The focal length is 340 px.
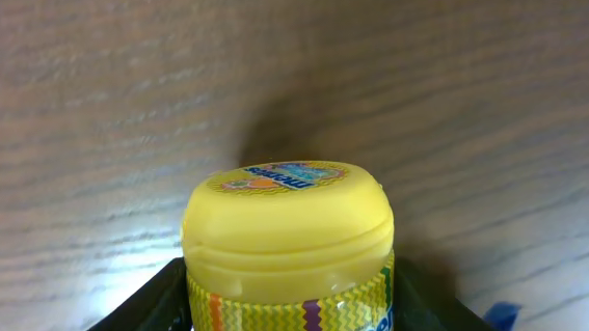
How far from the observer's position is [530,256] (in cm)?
12.7

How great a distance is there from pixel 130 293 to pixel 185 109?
75mm

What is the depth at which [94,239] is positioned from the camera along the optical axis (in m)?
0.125

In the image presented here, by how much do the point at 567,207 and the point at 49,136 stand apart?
188 millimetres

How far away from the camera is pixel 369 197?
83mm

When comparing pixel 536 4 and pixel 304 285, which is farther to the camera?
pixel 536 4

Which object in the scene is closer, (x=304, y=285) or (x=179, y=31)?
(x=304, y=285)

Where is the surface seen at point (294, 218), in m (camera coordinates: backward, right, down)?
(-0.073, 0.000, 0.011)

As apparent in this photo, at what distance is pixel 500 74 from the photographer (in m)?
0.115

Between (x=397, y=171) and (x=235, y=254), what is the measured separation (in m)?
0.071

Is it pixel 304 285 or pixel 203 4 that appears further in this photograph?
pixel 203 4

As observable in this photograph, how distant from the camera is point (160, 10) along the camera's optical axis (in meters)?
0.110

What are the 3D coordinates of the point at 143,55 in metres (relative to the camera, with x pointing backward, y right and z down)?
(-0.112, -0.051, -0.037)

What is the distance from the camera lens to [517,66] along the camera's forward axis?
0.375 ft

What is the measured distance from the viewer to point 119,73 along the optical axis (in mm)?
113

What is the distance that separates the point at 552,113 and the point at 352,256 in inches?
3.75

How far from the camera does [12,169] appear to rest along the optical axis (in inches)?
4.71

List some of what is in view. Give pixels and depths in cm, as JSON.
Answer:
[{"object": "yellow candy jar", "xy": [287, 241], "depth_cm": 7.1}]
